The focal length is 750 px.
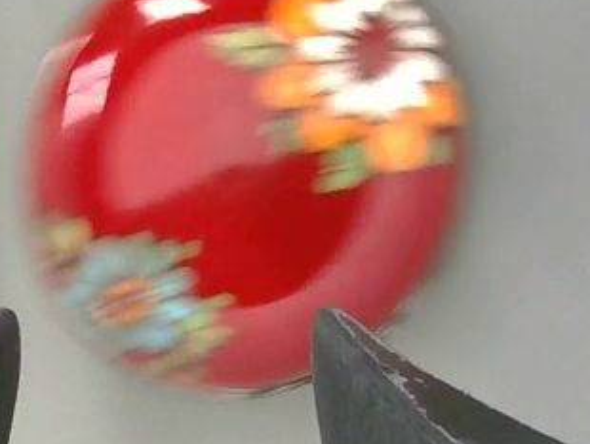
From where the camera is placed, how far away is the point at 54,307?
0.287m

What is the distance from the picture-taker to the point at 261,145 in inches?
10.31

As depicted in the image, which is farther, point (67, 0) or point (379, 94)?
point (67, 0)

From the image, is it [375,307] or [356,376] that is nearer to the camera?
[356,376]

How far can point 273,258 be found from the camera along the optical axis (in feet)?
0.842

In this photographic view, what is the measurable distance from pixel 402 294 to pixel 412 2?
0.322ft

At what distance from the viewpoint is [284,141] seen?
0.850 ft

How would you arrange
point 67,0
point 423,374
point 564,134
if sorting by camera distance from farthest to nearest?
point 67,0 > point 564,134 > point 423,374

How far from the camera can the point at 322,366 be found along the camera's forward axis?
139 mm

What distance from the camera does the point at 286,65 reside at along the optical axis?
0.261 m

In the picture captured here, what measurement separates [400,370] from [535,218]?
0.145 metres

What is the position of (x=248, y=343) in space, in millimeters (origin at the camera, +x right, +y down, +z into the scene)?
(-16, 41, 255)

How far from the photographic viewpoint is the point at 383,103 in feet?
0.813

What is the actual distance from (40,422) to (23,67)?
0.479 feet

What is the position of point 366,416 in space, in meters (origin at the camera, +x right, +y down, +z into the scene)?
(0.010, 0.028, 0.109)

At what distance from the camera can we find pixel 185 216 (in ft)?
0.878

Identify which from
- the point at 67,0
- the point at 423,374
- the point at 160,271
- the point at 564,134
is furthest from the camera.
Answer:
the point at 67,0

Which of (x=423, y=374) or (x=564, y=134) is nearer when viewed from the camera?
(x=423, y=374)

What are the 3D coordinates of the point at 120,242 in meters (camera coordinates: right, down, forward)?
(-0.065, 0.008, 0.274)

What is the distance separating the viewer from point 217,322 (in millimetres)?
261

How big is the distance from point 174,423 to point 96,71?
135 mm

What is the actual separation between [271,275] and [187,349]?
0.041 metres

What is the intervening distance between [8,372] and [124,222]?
0.146 metres
